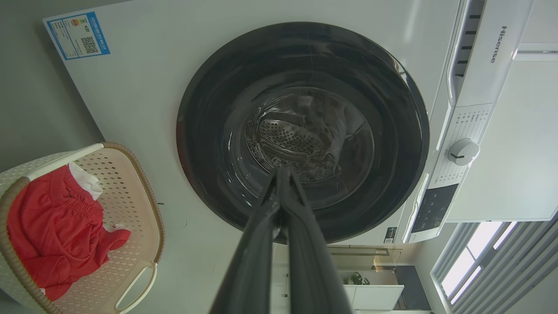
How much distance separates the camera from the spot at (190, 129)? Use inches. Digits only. 15.9
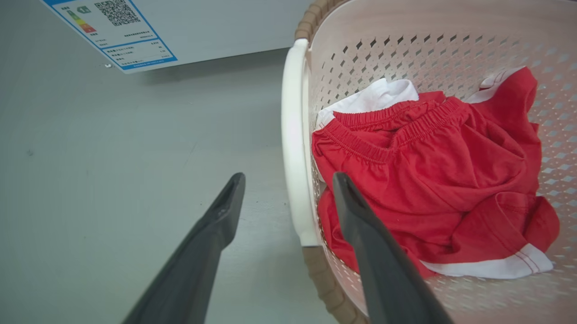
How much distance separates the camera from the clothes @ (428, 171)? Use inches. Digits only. 7.7
